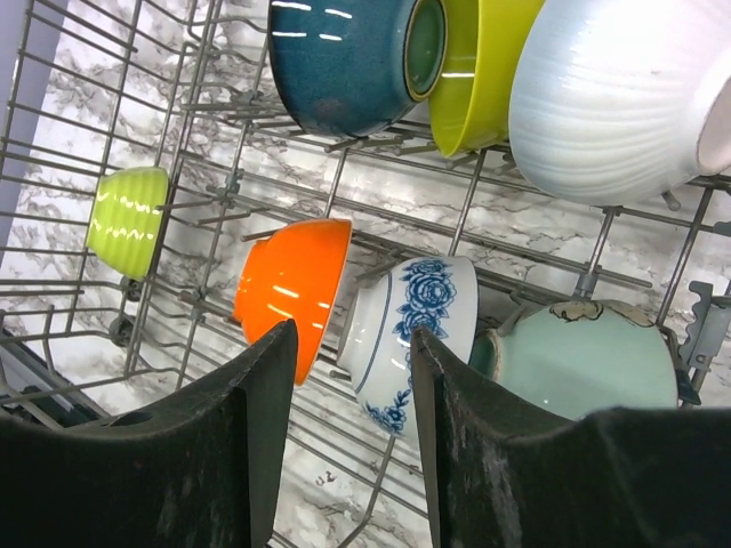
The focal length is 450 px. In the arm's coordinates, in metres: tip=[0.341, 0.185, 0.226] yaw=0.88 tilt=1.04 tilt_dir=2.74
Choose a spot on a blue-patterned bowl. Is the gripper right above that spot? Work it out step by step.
Blue-patterned bowl: at (430, 291)
Spot straight below the gripper: (484, 327)
Error right in the picture ≈ -0.002 m
Error up in the picture ≈ 0.020 m
Picture right, in the arm's axes = (cos(yaw), sin(yaw)) = (cos(0.88), sin(0.88)) = (0.637, 0.771)
Picture up, in the arm's axes = (-sin(yaw), cos(yaw)) = (-0.771, 0.637)
Move = error right * picture right + error up * picture up = -0.002 * (0.637, 0.771) + 0.020 * (-0.771, 0.637) = (-0.017, 0.011) m
Target = tip + move = (0.341, 0.185) + (-0.017, 0.011) = (0.324, 0.196) m
Length of the move = sqrt((-0.017)^2 + 0.011^2) = 0.02025 m
Lined up (within 0.02 m)? 0.02025 >= 0.02, so no
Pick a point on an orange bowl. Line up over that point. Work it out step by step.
Orange bowl: at (292, 268)
Spot straight below the gripper: (484, 327)
Error right in the picture ≈ -0.083 m
Error up in the picture ≈ 0.036 m
Picture right, in the arm's axes = (cos(yaw), sin(yaw)) = (cos(0.88), sin(0.88)) = (0.637, 0.771)
Picture up, in the arm's axes = (-sin(yaw), cos(yaw)) = (-0.771, 0.637)
Move = error right * picture right + error up * picture up = -0.083 * (0.637, 0.771) + 0.036 * (-0.771, 0.637) = (-0.081, -0.041) m
Target = tip + move = (0.341, 0.185) + (-0.081, -0.041) = (0.260, 0.144) m
Length of the move = sqrt((-0.081)^2 + (-0.041)^2) = 0.091 m
Lined up already (within 0.02 m)? 0.091 >= 0.02, so no
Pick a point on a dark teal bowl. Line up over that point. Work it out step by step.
Dark teal bowl: at (354, 62)
Spot straight below the gripper: (484, 327)
Error right in the picture ≈ -0.033 m
Error up in the picture ≈ 0.142 m
Picture right, in the arm's axes = (cos(yaw), sin(yaw)) = (cos(0.88), sin(0.88)) = (0.637, 0.771)
Picture up, in the arm's axes = (-sin(yaw), cos(yaw)) = (-0.771, 0.637)
Move = error right * picture right + error up * picture up = -0.033 * (0.637, 0.771) + 0.142 * (-0.771, 0.637) = (-0.131, 0.065) m
Target = tip + move = (0.341, 0.185) + (-0.131, 0.065) = (0.210, 0.250) m
Length of the move = sqrt((-0.131)^2 + 0.065^2) = 0.146 m
Lined up already (within 0.02 m)? 0.146 >= 0.02, so no
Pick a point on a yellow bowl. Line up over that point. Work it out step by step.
Yellow bowl: at (488, 31)
Spot straight below the gripper: (484, 327)
Error right in the picture ≈ 0.038 m
Error up in the picture ≈ 0.136 m
Picture right, in the arm's axes = (cos(yaw), sin(yaw)) = (cos(0.88), sin(0.88)) = (0.637, 0.771)
Picture up, in the arm's axes = (-sin(yaw), cos(yaw)) = (-0.771, 0.637)
Move = error right * picture right + error up * picture up = 0.038 * (0.637, 0.771) + 0.136 * (-0.771, 0.637) = (-0.081, 0.116) m
Target = tip + move = (0.341, 0.185) + (-0.081, 0.116) = (0.260, 0.301) m
Length of the move = sqrt((-0.081)^2 + 0.116^2) = 0.141 m
Lined up already (within 0.02 m)? 0.141 >= 0.02, so no
